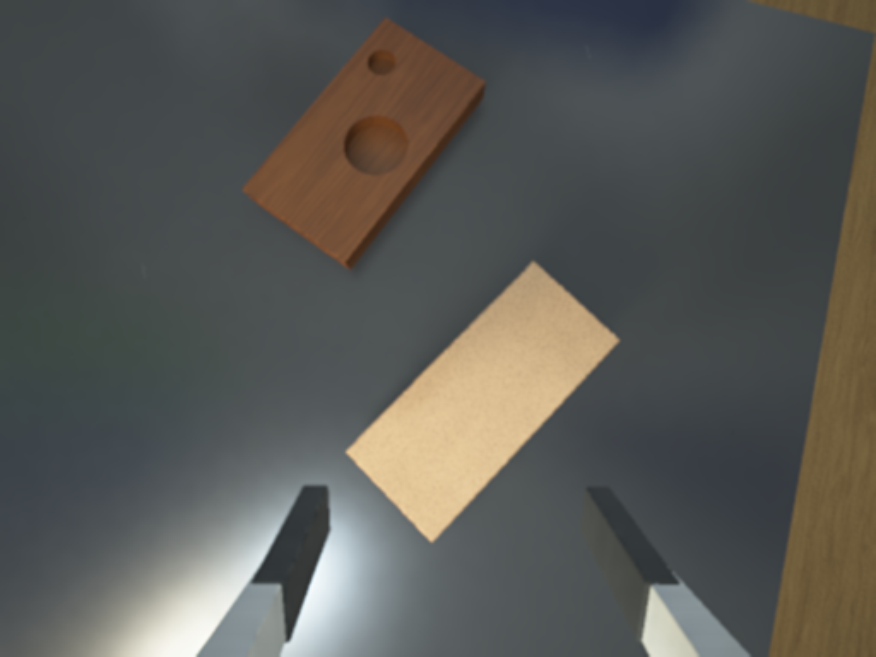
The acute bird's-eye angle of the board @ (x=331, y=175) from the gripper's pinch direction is 55 degrees.
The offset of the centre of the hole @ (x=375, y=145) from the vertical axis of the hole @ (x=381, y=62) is 6 cm.
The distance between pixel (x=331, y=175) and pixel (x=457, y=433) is 17 cm.
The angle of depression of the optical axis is 82 degrees.
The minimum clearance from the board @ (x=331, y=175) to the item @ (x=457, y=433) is 8 cm.
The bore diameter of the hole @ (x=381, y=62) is 2 cm.
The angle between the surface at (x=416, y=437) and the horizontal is 0 degrees.
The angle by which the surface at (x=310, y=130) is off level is 0 degrees.
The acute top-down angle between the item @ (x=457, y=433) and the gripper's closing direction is 46 degrees.
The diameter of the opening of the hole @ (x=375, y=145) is 4 cm.
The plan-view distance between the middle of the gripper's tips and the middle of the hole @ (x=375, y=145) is 19 cm.
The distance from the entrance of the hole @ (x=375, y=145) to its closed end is 1 cm.
